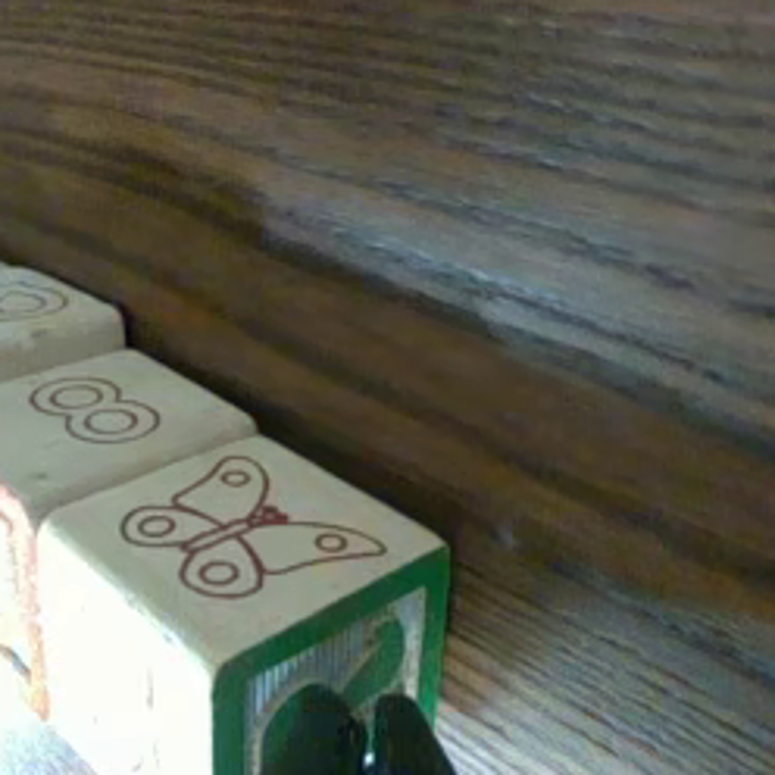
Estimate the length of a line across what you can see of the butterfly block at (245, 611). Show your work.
Actual span: about 4.2 cm
Opposite edges: (64, 733), (394, 513)
Span in the image = sqrt((394 - 64)^2 + (733 - 513)^2) = 397 px
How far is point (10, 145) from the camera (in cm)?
15.5
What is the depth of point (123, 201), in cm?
13.7
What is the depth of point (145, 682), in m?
0.092
